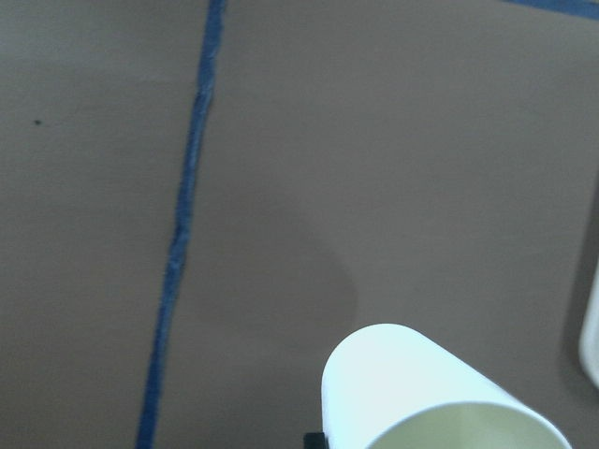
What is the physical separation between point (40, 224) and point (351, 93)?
7.46 inches

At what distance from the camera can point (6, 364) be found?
0.802ft

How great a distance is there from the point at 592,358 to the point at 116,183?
30.0 centimetres

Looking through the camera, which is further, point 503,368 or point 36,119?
point 503,368

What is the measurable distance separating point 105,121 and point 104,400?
15.9 centimetres

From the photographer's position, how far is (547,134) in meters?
0.260

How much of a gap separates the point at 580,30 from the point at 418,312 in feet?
0.637

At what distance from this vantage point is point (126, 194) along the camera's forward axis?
9.60 inches

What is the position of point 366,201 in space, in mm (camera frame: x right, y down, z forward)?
(39, -15, 255)

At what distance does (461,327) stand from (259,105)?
0.585 feet

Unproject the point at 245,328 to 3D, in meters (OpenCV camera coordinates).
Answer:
(-0.032, 0.059, 0.254)

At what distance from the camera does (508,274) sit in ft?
0.865

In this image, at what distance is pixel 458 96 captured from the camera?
255 millimetres

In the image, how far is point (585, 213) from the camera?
265 mm

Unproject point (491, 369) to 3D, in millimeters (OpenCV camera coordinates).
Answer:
(117, 87, 266)

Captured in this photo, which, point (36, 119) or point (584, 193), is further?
point (584, 193)

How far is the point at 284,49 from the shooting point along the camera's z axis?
0.245 m

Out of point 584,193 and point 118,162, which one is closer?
point 118,162

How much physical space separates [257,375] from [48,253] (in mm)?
137

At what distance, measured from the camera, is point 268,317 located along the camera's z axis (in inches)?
10.03

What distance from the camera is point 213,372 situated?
254 millimetres
